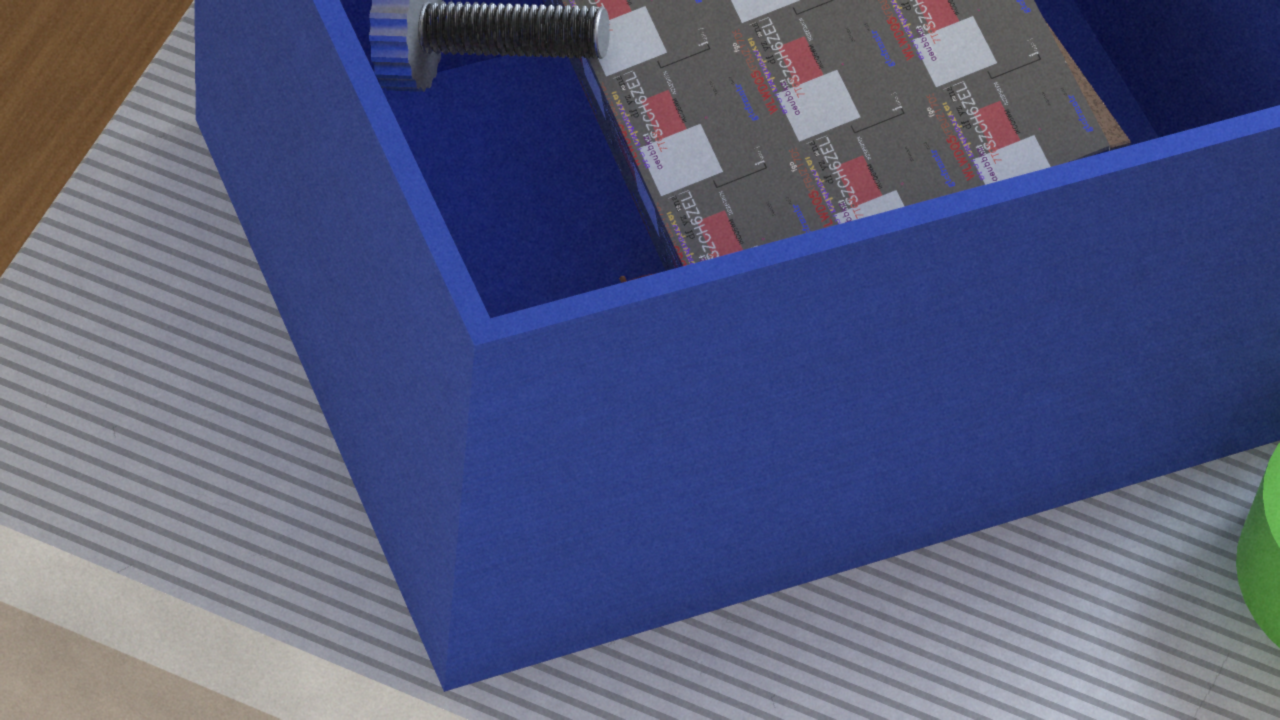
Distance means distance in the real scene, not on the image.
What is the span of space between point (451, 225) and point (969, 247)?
1.003ft

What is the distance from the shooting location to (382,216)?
129.9 centimetres

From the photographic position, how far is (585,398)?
1279 millimetres

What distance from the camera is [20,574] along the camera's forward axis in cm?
91.6

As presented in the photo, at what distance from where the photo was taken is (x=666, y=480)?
1344mm

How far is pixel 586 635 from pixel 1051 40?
28.7 cm

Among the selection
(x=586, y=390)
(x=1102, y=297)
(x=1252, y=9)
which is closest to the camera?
(x=586, y=390)

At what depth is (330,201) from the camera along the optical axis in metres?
1.368

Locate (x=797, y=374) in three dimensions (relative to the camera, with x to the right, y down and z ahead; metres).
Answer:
(0.057, 0.005, 1.321)

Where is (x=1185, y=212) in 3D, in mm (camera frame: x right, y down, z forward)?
(198, -54, 1338)

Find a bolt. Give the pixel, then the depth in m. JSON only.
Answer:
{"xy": [478, 30], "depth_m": 1.360}

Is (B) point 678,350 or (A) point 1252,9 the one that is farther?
(A) point 1252,9

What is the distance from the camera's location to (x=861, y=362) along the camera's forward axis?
1.332m

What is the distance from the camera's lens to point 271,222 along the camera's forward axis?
1.473 meters

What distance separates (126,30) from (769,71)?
48.09 inches

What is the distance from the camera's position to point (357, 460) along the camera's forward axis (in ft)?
4.720

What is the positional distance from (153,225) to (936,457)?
34.8 cm

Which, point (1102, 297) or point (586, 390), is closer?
point (586, 390)
